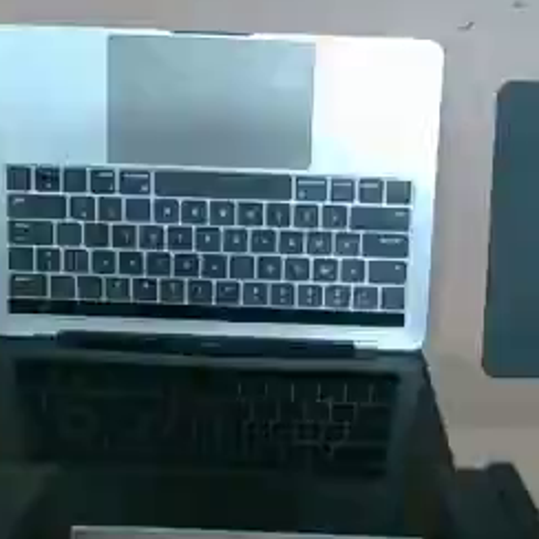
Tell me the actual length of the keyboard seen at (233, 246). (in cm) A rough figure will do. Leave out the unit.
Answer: 27
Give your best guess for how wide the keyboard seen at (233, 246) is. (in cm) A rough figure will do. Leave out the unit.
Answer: 10
